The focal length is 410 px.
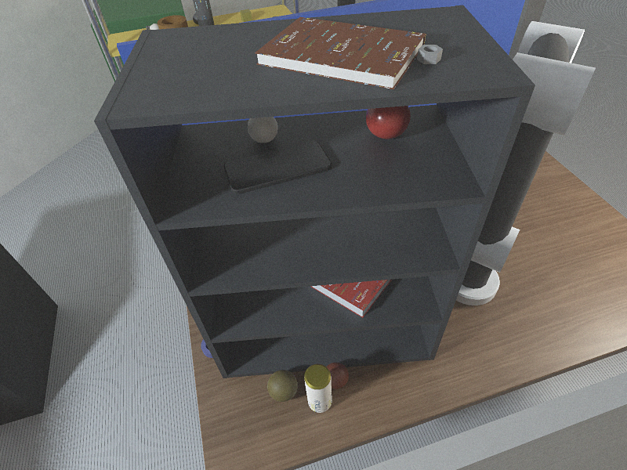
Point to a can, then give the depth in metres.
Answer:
(318, 388), 0.798 metres

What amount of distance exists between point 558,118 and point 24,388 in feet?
6.209

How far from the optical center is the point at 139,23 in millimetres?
2083

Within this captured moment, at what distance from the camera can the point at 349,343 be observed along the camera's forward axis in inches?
38.95

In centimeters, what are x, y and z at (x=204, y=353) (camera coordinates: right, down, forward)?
(-26.5, 28.7, 99.4)

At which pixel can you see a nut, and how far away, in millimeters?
(429, 54), 500 millimeters

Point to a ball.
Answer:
(262, 128)

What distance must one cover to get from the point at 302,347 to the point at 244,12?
52.69 inches

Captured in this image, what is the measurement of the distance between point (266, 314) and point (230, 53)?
51.2 centimetres

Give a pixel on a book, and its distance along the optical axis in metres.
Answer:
(343,51), 0.511 metres

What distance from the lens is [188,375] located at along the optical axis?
1.706 meters

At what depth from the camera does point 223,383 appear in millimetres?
950

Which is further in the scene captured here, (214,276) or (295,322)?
(295,322)

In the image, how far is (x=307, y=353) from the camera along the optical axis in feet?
3.204

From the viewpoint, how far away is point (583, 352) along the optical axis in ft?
3.146

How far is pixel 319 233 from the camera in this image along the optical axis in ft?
2.562

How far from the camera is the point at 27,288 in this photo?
1.750 meters

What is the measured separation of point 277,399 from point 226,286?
0.326m

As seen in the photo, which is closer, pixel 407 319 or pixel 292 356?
pixel 407 319

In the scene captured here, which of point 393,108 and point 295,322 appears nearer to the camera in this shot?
point 393,108

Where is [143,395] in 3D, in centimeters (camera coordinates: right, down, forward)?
(-68.6, 64.8, 165.9)
